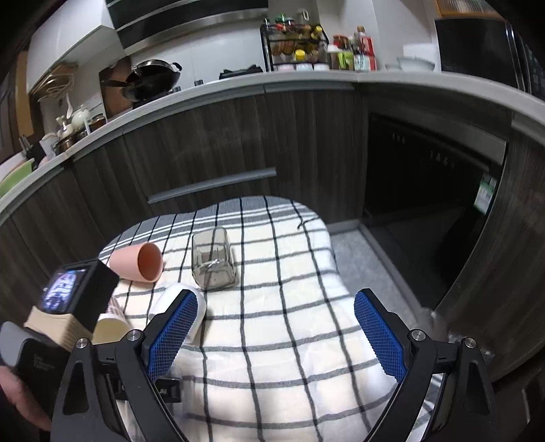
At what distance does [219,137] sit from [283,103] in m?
0.28

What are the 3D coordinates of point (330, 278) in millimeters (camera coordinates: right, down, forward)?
(84, 70, 310)

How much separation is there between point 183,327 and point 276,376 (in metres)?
0.17

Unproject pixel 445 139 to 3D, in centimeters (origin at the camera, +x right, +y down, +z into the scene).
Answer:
(43.2, -24.1, 36.3)

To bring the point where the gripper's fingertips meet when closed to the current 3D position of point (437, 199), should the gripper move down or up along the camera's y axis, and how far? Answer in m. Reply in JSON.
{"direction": "up", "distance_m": 0.136}

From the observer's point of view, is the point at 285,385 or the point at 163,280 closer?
the point at 285,385

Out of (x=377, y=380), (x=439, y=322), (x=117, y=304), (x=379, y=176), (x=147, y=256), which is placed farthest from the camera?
(x=379, y=176)

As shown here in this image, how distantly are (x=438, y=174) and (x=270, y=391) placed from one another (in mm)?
618

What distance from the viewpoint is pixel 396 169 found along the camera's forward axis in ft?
2.08

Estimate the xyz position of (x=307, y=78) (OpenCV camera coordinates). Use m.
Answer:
(0.115, -0.570, 0.606)

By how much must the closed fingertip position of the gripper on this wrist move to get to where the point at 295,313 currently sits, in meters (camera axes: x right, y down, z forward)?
(0.025, 0.072, 0.142)

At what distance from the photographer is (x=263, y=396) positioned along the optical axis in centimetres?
18.4

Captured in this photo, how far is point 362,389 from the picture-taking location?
171mm

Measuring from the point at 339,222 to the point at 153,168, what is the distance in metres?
0.93

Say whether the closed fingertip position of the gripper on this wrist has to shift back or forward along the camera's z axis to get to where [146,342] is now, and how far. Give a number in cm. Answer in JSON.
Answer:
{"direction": "back", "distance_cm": 6.6}

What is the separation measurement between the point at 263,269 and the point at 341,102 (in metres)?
0.73

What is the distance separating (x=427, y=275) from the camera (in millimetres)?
564

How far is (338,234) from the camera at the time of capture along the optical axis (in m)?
1.12

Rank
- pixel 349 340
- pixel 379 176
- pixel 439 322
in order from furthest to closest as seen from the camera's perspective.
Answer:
pixel 379 176 → pixel 439 322 → pixel 349 340

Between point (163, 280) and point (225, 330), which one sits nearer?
point (225, 330)

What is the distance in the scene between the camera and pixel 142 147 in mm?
673

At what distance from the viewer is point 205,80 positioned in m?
0.98

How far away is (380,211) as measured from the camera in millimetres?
825

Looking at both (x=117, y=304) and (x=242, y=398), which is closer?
(x=242, y=398)

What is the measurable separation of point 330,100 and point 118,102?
4.307 feet

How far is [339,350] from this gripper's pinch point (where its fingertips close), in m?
0.16

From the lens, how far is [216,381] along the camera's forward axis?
0.20m
